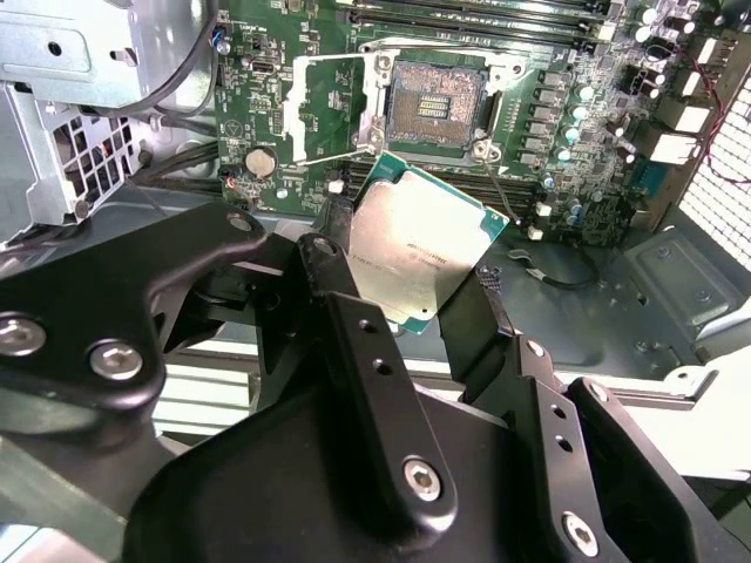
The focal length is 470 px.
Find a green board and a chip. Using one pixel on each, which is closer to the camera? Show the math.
Green board: pixel (587, 141), depth ≈ 31.1 cm
Chip: pixel (428, 233), depth ≈ 14.3 cm
Compare the depths: 14.3 < 31.1
Answer: chip
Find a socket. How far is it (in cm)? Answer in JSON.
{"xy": [437, 96], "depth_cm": 29.5}
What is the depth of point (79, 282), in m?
0.07
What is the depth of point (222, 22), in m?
0.28
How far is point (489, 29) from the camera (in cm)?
27.3
